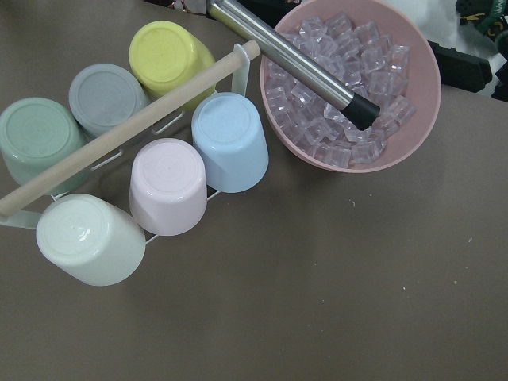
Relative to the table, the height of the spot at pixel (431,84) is nine centimetres.
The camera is forty-five centimetres above the table.
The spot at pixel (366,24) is seven centimetres above the table.
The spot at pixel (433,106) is nine centimetres above the table.
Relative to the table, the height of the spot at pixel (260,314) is zero centimetres.
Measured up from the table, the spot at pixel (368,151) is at six centimetres.
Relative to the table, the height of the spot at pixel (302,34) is seven centimetres.
